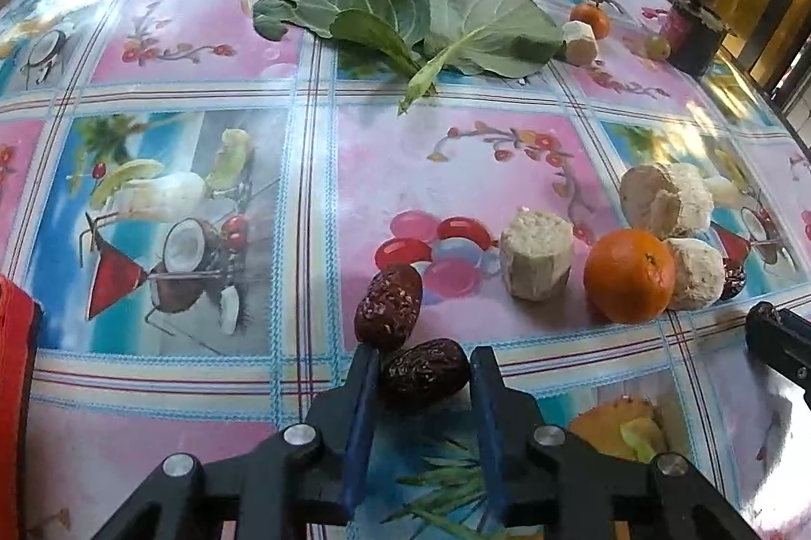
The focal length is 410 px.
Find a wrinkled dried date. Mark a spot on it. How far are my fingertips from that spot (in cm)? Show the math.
Where the fingertips would meet: at (424, 358), depth ≈ 13.1 cm
Wrinkled dried date: at (387, 316), depth ≈ 11.6 cm
Forward = object depth − fingertip depth = 11.6 − 13.1 = -1.5 cm
Right of the fingertips ≈ -1.1 cm
Down from the fingertips ≈ -1.6 cm
Distance = √(forward² + right² + down²) = √((-1.5)² + (-1.1)² + (-1.6)²) = 2.5 cm
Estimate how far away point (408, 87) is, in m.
0.180
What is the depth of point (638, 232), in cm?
13.5
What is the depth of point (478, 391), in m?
0.099
